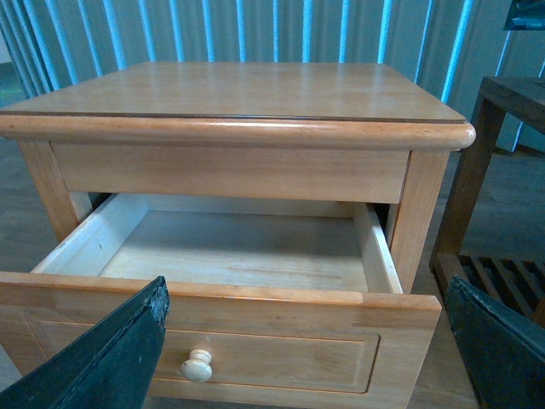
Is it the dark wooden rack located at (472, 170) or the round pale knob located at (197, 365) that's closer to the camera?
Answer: The round pale knob
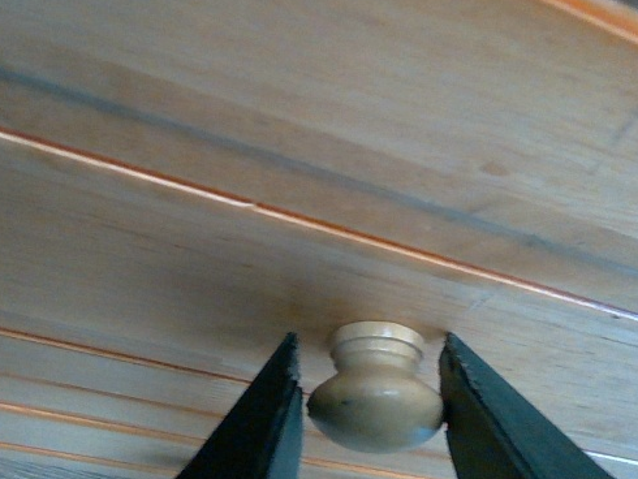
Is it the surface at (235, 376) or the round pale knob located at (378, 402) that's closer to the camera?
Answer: The round pale knob located at (378, 402)
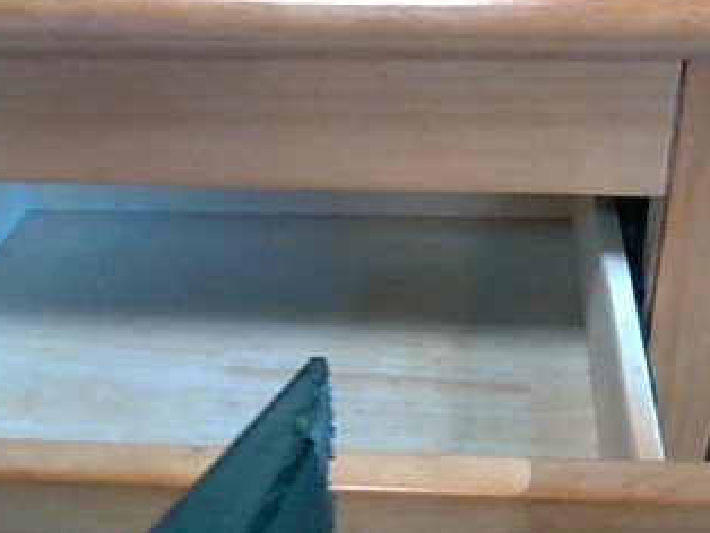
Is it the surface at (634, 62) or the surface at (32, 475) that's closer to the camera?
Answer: The surface at (32, 475)
